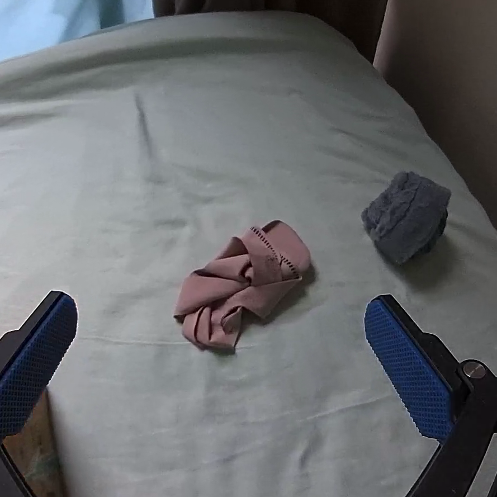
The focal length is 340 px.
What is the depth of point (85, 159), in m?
0.40
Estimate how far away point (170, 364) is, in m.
0.26
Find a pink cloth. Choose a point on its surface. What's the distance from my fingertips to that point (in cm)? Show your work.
Where the fingertips would meet: at (220, 288), depth ~ 13.1 cm
Pink cloth: at (257, 268), depth ~ 27.2 cm
Ahead = object depth - fingertip depth = 27.2 - 13.1 = 14.1 cm
Right of the fingertips ~ 2.9 cm
Down from the fingertips ~ 2.1 cm
Total distance = sqrt(ahead**2 + right**2 + down**2) = sqrt(14.1**2 + 2.9**2 + 2.1**2) = 14.5 cm
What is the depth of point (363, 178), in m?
0.37
